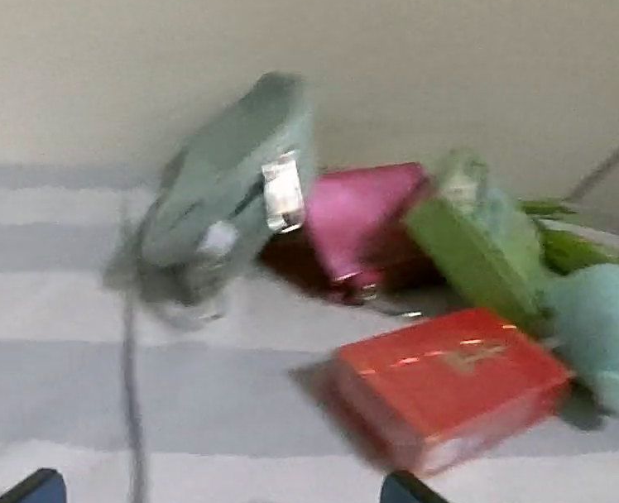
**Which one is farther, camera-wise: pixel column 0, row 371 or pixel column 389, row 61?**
pixel column 389, row 61

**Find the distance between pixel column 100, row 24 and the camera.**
39 cm

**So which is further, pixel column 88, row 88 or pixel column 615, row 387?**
pixel column 88, row 88

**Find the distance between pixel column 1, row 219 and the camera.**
33 cm

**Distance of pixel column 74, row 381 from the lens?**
22 cm

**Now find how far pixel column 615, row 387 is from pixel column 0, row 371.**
25 cm

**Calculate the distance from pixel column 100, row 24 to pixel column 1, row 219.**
16 cm

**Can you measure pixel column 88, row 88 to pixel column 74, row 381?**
26 cm

